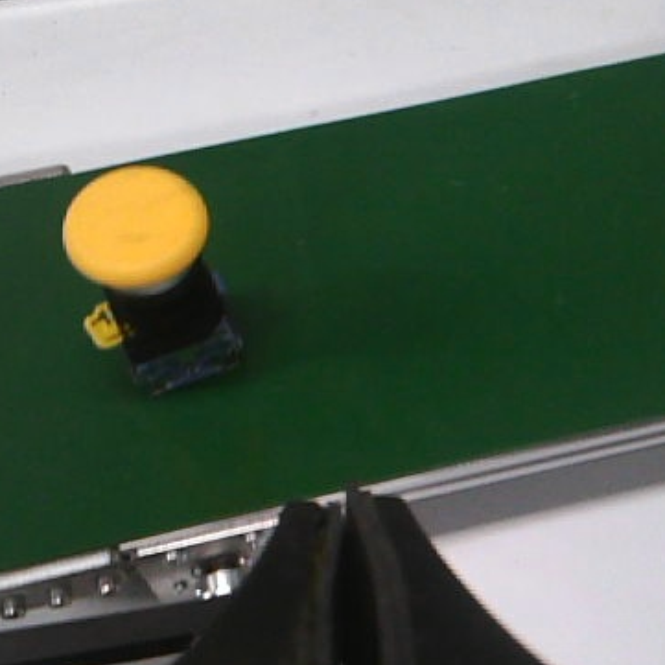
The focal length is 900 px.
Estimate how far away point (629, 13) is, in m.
0.468
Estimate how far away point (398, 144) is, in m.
0.345
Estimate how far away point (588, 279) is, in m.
0.315
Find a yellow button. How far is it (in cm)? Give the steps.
Location: (139, 221)
Edge pixels: (63, 227), (207, 227)
Apparent span = 207 − 63 = 144 px
Physical span ≈ 3.8 cm
Depth = focal length × physical span / apparent span = 900 × 3.8 / 144 = 23.8 cm
